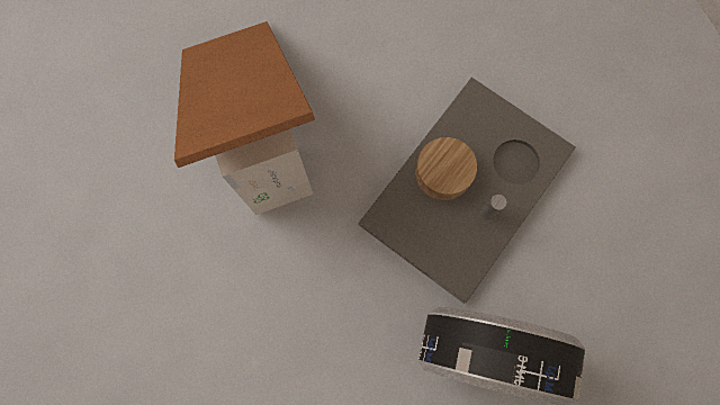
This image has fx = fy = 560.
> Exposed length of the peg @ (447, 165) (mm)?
~16 millimeters
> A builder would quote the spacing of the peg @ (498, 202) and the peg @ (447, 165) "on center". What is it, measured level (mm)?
~39 millimeters
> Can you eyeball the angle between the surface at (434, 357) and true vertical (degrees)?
~29°
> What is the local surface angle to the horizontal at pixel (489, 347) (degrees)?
~19°
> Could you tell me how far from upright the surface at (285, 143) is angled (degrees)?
~90°
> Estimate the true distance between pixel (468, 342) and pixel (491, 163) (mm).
~137 millimeters
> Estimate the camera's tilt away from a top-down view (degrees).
~14°
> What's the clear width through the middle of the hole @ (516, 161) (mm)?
~31 millimeters
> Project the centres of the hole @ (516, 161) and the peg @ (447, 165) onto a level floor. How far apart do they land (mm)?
~49 millimeters
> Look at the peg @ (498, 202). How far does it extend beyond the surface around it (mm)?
~30 millimeters
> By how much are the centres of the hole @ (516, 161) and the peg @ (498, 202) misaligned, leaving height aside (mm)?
~40 millimeters
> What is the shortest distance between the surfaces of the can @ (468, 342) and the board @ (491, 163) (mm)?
~10 millimeters
